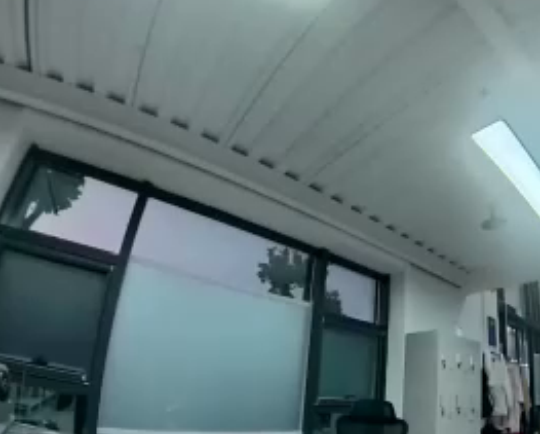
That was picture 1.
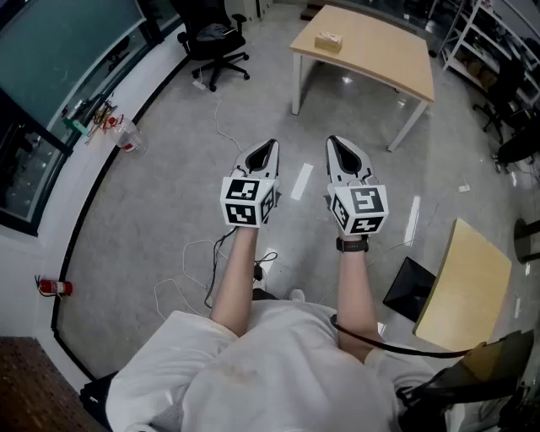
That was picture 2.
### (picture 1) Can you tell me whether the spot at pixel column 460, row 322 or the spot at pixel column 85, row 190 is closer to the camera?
the spot at pixel column 85, row 190

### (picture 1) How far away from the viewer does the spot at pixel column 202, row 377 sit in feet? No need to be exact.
7 feet

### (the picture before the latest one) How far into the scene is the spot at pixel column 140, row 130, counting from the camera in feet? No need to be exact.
7 feet

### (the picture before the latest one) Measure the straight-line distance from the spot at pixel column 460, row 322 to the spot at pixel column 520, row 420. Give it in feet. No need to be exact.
5 feet

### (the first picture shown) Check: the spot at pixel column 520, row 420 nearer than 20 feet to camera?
yes

